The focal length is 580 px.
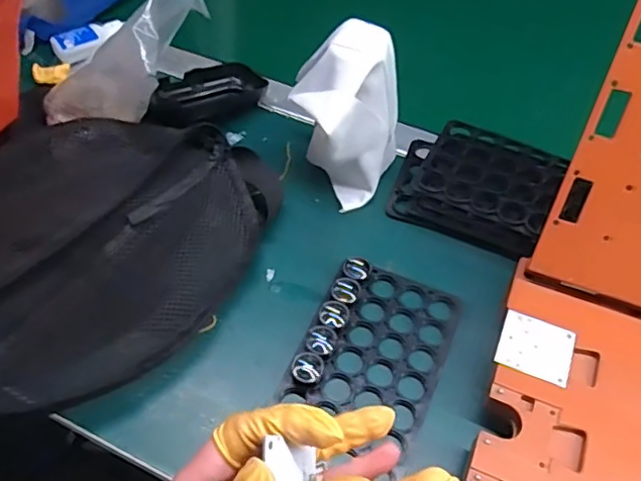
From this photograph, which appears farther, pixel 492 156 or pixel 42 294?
pixel 492 156

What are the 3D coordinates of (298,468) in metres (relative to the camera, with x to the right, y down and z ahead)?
(-0.010, 0.099, 0.250)

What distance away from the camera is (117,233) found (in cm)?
44.7

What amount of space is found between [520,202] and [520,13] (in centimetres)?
57.2

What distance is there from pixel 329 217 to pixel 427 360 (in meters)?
0.152

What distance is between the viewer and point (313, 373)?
40.1 cm

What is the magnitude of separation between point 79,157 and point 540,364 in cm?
38.6

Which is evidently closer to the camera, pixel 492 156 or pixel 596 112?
pixel 596 112

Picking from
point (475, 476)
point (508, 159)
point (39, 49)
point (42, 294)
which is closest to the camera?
point (475, 476)

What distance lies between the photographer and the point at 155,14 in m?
0.467

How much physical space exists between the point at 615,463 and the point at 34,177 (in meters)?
0.454

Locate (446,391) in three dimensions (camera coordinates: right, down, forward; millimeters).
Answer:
(89, 107, 413)

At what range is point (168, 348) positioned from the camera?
1.364 feet

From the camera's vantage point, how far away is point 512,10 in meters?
0.942

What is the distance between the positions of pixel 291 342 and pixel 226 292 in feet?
0.206

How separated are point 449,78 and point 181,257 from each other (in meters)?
0.725

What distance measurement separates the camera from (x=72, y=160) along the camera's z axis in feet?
1.553

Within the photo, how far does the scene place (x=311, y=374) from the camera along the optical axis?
401 millimetres

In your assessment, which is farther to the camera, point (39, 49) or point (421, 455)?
point (39, 49)

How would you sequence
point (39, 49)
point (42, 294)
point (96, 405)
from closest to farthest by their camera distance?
point (96, 405), point (42, 294), point (39, 49)

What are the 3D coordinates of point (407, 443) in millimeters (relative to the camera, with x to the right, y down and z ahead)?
(58, 137, 392)

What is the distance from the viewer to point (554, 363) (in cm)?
39.4

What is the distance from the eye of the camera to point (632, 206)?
40.1 centimetres
